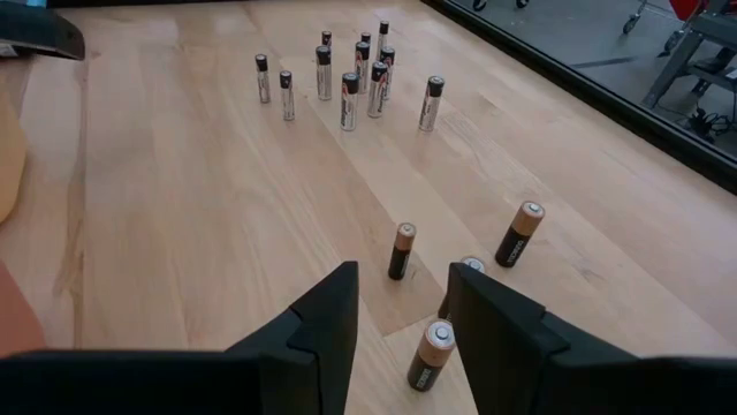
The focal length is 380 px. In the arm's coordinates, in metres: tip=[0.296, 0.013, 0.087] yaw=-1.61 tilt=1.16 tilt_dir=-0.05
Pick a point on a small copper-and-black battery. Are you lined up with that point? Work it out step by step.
Small copper-and-black battery: at (435, 346)
Going straight down, the gripper lands at: (387, 396)
Offset right in the image ≈ 0.016 m
Offset up in the image ≈ 0.004 m
Image right, in the arm's axes = (cos(yaw), sin(yaw)) = (cos(-1.61), sin(-1.61)) = (-0.039, -0.999)
Image up, in the arm's axes = (-sin(yaw), cos(yaw)) = (0.999, -0.039)
Move = offset right * image right + offset up * image up = 0.016 * (-0.039, -0.999) + 0.004 * (0.999, -0.039) = (0.003, -0.016) m
Goal = tip + move = (0.296, 0.013) + (0.003, -0.016) = (0.299, -0.003) m
Length of the move = sqrt(0.003^2 + (-0.016)^2) = 0.016 m
Lined up (within 0.02 m)? 0.016 < 0.02, so yes
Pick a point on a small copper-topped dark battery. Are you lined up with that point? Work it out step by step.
Small copper-topped dark battery: at (531, 213)
Going straight down, the gripper lands at: (387, 396)
Offset right in the image ≈ 0.079 m
Offset up in the image ≈ 0.082 m
Image right, in the arm's axes = (cos(yaw), sin(yaw)) = (cos(-1.61), sin(-1.61)) = (-0.039, -0.999)
Image up, in the arm's axes = (-sin(yaw), cos(yaw)) = (0.999, -0.039)
Move = offset right * image right + offset up * image up = 0.079 * (-0.039, -0.999) + 0.082 * (0.999, -0.039) = (0.079, -0.082) m
Goal = tip + move = (0.296, 0.013) + (0.079, -0.082) = (0.375, -0.069) m
Length of the move = sqrt(0.079^2 + (-0.082)^2) = 0.114 m
Lined up (within 0.02 m)? 0.114 >= 0.02, so no
